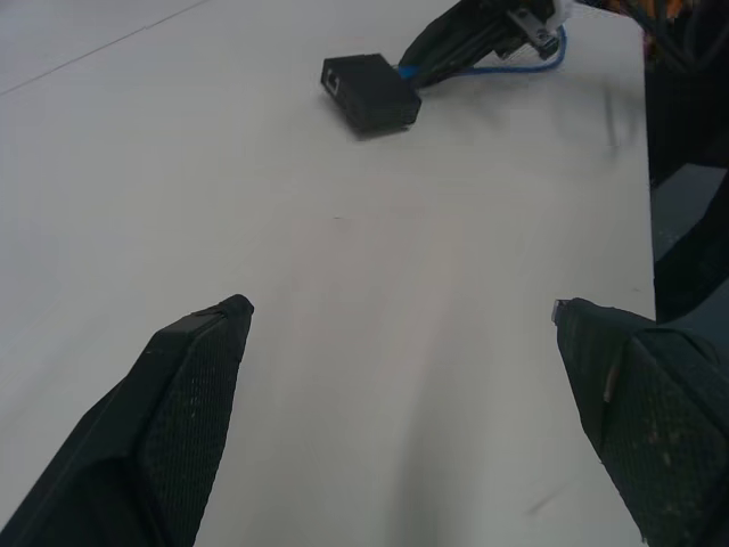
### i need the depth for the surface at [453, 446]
roughly 16.9cm

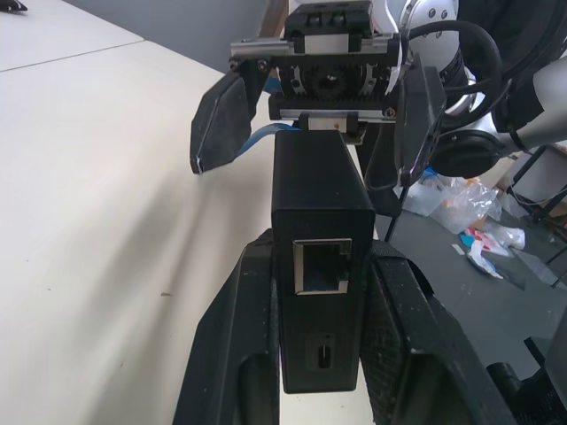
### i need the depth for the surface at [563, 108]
roughly 26.7cm

